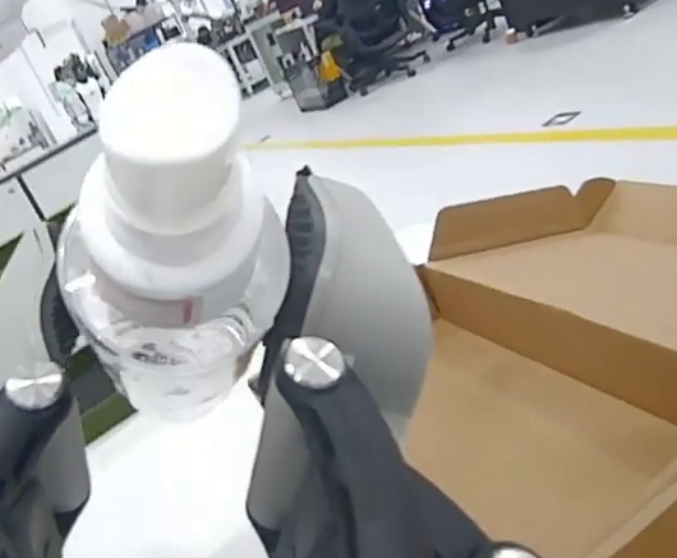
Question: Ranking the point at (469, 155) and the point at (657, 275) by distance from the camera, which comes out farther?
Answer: the point at (469, 155)

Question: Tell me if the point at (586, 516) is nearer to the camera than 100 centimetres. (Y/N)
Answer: Y

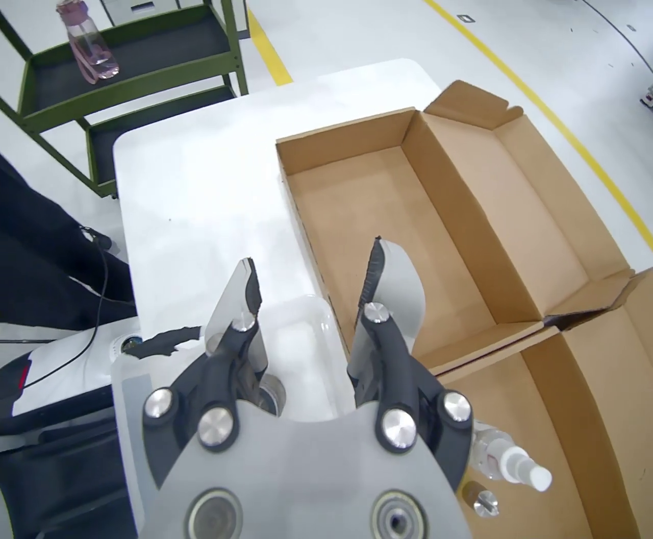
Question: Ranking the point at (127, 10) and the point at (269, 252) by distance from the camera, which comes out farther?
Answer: the point at (127, 10)

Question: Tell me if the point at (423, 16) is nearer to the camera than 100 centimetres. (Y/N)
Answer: N

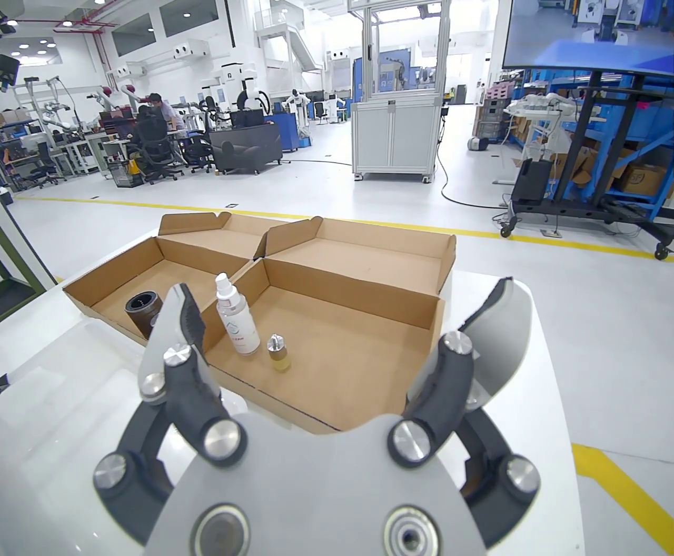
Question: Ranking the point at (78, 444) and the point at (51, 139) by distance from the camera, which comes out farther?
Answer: the point at (51, 139)

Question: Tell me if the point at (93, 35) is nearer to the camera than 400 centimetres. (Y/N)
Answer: N

